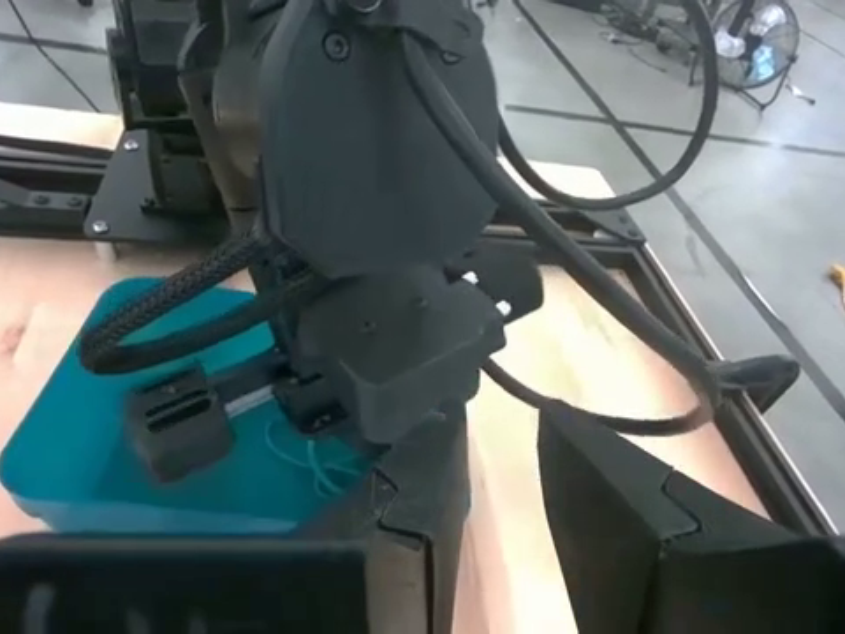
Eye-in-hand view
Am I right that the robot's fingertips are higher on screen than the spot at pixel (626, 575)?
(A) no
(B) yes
(B)
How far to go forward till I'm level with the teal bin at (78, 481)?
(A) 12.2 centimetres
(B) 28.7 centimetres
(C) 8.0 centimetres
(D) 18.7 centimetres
(A)
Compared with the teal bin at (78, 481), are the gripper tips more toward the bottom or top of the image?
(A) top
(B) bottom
(A)
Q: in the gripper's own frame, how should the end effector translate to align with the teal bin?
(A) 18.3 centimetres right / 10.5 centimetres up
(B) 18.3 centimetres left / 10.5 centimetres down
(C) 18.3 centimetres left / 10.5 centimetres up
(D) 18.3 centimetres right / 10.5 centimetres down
(B)
